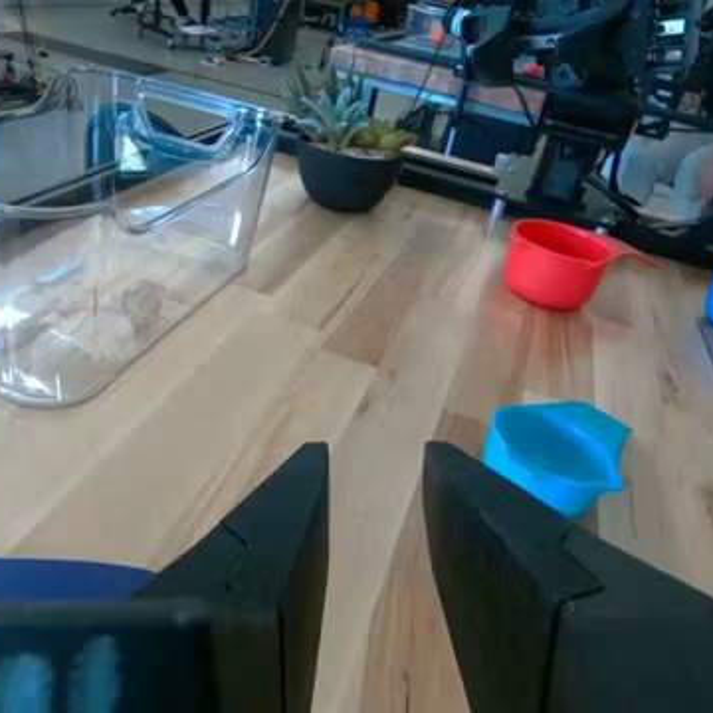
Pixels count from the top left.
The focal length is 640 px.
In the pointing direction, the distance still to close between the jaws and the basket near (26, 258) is 16 cm.
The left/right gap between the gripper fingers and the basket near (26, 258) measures 13 cm to the left.
